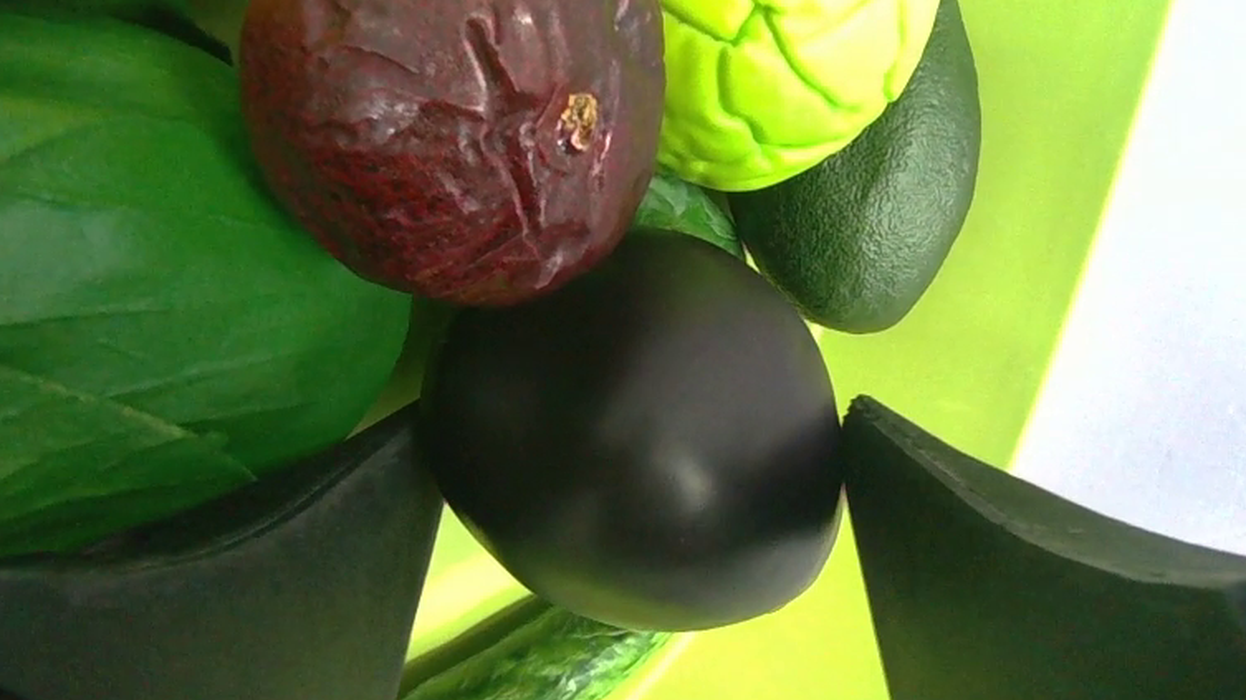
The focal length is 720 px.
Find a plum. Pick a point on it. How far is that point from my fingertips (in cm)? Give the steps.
Where the fingertips would meet: at (644, 410), depth ≈ 14.9 cm
Plum: at (454, 71), depth ≈ 7.1 cm
Ahead = object depth − fingertip depth = 7.1 − 14.9 = -7.8 cm
Right of the fingertips ≈ -1.8 cm
Down from the fingertips ≈ -4.4 cm
Total distance = √(ahead² + right² + down²) = √((-7.8)² + (-1.8)² + (-4.4)²) = 9.1 cm
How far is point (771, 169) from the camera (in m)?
0.12
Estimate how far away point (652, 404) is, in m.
0.10
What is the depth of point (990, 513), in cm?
8.6
